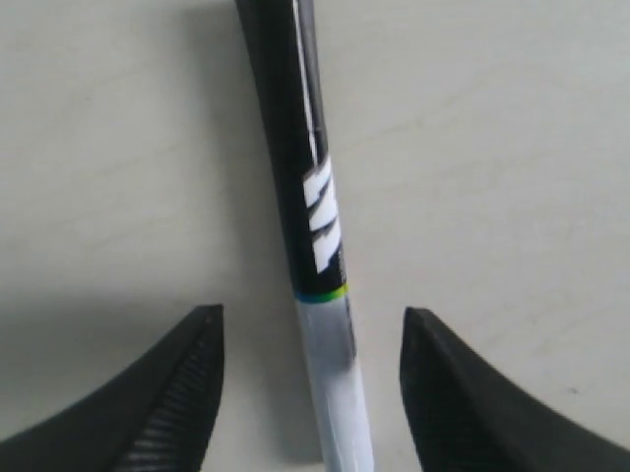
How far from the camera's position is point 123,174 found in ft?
0.401

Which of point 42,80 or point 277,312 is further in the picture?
point 277,312

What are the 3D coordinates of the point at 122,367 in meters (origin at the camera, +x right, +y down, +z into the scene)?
(-0.055, 0.044, 0.141)

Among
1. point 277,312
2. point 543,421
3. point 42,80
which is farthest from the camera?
point 277,312

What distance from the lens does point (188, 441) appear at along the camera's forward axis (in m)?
0.091

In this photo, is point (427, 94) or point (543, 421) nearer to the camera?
point (543, 421)

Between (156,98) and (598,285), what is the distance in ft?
0.426

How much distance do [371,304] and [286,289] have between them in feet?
0.081

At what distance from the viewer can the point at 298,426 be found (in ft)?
0.499

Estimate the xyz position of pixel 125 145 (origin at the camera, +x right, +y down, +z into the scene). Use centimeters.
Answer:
(-4.6, -1.7, 12.0)

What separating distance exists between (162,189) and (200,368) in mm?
49

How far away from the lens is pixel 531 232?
13.2cm

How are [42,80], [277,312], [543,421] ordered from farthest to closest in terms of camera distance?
1. [277,312]
2. [42,80]
3. [543,421]

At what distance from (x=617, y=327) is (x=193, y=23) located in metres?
0.144

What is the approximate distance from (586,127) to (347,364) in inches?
3.44

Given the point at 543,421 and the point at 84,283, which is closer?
the point at 543,421

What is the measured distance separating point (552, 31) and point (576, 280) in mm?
68

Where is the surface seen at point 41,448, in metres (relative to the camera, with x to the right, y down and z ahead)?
(-0.034, 0.029, 0.061)

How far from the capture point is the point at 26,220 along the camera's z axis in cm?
12.6

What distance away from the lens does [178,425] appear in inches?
3.31

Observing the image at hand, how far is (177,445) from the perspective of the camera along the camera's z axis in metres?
0.084

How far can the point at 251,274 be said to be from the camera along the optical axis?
13.3 centimetres

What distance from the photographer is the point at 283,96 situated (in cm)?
10.8
